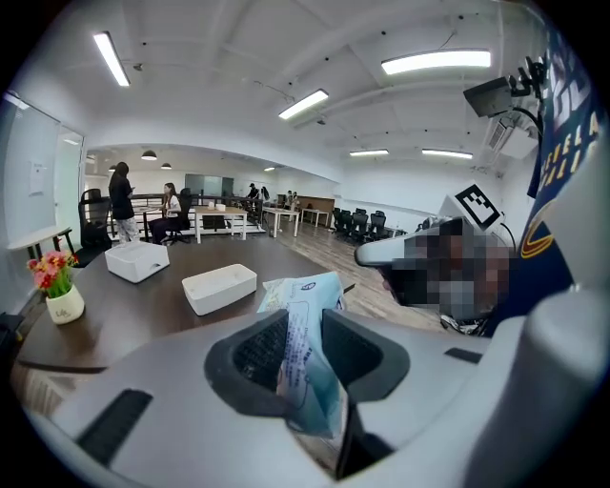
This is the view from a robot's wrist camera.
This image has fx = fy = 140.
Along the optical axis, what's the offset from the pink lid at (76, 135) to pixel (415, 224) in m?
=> No pink lid in view, so I can't say.
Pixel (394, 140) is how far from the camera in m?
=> I'd say 3.21 metres.
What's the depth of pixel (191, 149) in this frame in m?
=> Depth: 2.56 metres.
